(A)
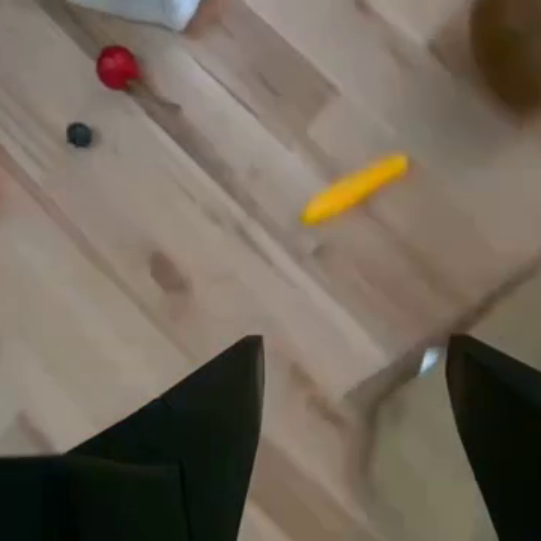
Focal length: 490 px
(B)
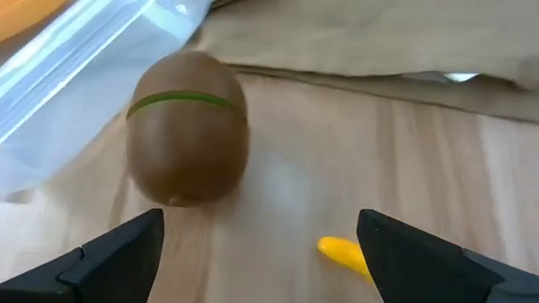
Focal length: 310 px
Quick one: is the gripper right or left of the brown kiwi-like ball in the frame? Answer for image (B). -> right
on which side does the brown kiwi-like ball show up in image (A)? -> right
